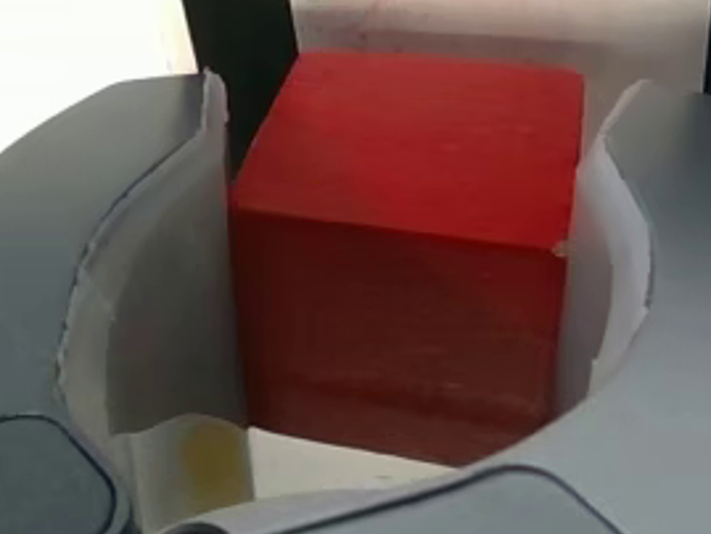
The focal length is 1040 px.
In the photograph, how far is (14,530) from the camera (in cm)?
6.8

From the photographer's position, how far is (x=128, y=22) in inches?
6.59

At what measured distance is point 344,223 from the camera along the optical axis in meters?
0.12

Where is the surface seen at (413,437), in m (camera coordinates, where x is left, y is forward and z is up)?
(-0.007, 0.134, -0.021)

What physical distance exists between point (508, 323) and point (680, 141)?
0.03 meters

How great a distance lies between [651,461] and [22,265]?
0.173ft

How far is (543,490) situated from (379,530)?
1.0 centimetres

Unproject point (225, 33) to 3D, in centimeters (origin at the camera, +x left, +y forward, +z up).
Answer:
(2.1, 16.6, 3.8)

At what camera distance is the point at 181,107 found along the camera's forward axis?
4.28 inches

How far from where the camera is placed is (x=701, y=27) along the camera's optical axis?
15.2 centimetres

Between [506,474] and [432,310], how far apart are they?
0.06 metres

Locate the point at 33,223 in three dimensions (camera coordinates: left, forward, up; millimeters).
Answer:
(30, 92, 4)

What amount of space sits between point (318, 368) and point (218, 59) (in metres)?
0.06

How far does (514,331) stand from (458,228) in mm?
14

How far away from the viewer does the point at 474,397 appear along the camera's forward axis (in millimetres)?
127

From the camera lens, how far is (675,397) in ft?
0.24

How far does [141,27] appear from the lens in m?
0.17

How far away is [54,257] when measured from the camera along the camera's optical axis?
3.48 inches
